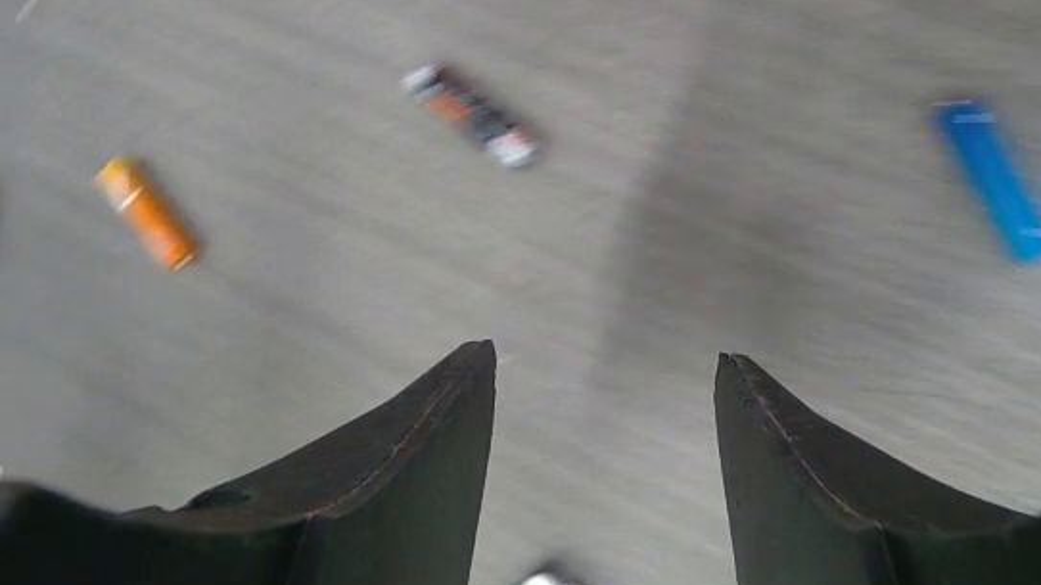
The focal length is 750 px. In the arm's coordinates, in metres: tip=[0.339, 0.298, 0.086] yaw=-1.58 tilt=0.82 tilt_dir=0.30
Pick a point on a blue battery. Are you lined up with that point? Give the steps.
Blue battery: pixel (969, 125)
Going straight down, the gripper lands at: (679, 313)
Error right in the image ≈ 0.073 m
Error up in the image ≈ 0.051 m
Image right, in the arm's axes = (cos(yaw), sin(yaw)) = (cos(-1.58), sin(-1.58)) = (-0.009, -1.000)
Image up, in the arm's axes = (-sin(yaw), cos(yaw)) = (1.000, -0.009)
Move = error right × image right + error up × image up = 0.073 × (-0.009, -1.000) + 0.051 × (1.000, -0.009) = (0.050, -0.073) m
New position = tip + move = (0.339, 0.298) + (0.050, -0.073) = (0.389, 0.225) m
Length of the move = √(0.050² + (-0.073)²) = 0.088 m
Lined up (within 0.02 m)? 0.088 ≥ 0.02, so no
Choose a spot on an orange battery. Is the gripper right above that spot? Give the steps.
Orange battery: pixel (121, 179)
Going straight down, the gripper lands at: (679, 313)
Error right in the image ≈ -0.198 m
Error up in the image ≈ 0.036 m
Image right, in the arm's axes = (cos(yaw), sin(yaw)) = (cos(-1.58), sin(-1.58)) = (-0.009, -1.000)
Image up, in the arm's axes = (-sin(yaw), cos(yaw)) = (1.000, -0.009)
Move = error right × image right + error up × image up = -0.198 × (-0.009, -1.000) + 0.036 × (1.000, -0.009) = (0.038, 0.198) m
New position = tip + move = (0.339, 0.298) + (0.038, 0.198) = (0.377, 0.496) m
Length of the move = √(0.038² + 0.198²) = 0.202 m
Lined up (within 0.02 m)? 0.202 ≥ 0.02, so no
